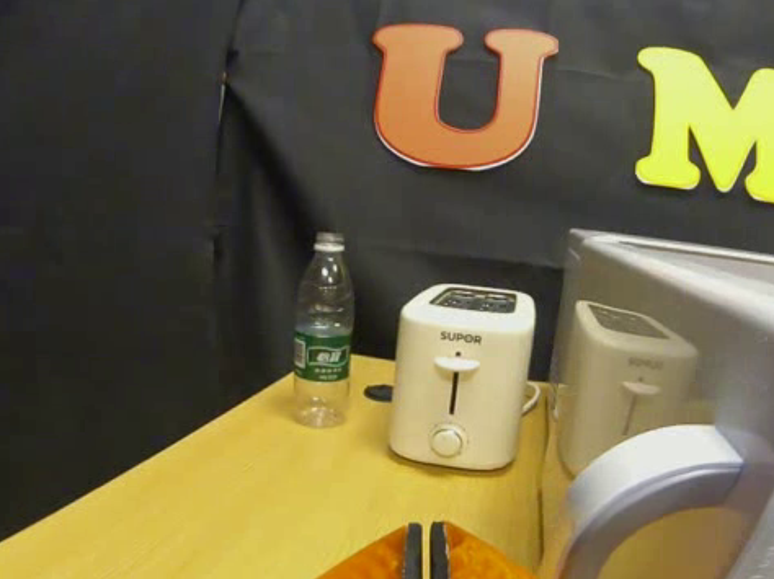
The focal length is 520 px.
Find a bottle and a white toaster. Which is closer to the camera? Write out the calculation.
Bottle: at (327, 281), depth ≈ 50.8 cm
White toaster: at (464, 335), depth ≈ 43.4 cm
Depths: 43.4 < 50.8
Closer to the camera: white toaster
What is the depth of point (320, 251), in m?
0.513
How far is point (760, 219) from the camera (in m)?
0.749
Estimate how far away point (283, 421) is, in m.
0.518
